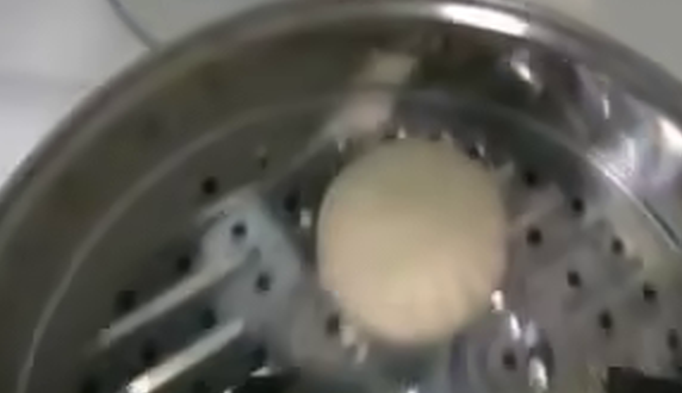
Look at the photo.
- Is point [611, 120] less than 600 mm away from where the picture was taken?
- Yes
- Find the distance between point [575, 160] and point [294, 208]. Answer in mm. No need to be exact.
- About 121 mm
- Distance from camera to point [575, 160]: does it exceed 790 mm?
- No
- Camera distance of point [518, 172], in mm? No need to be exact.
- About 327 mm
